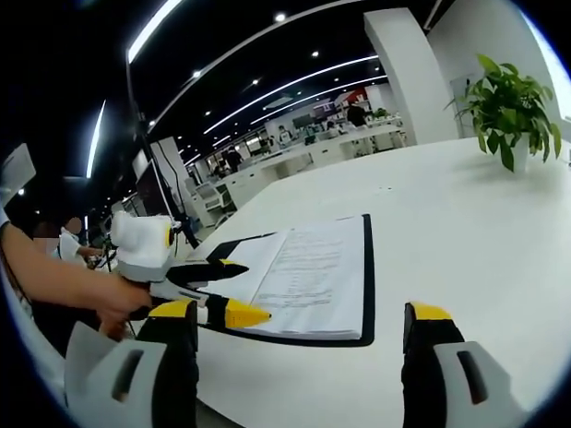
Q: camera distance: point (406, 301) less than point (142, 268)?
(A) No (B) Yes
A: (A) No
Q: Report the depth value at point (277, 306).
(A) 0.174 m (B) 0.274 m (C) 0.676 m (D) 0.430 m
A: (B) 0.274 m
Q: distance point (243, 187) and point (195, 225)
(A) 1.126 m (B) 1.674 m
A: (B) 1.674 m
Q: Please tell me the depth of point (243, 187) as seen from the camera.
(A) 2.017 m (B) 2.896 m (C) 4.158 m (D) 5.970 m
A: (B) 2.896 m
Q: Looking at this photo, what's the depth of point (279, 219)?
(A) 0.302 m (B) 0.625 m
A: (B) 0.625 m
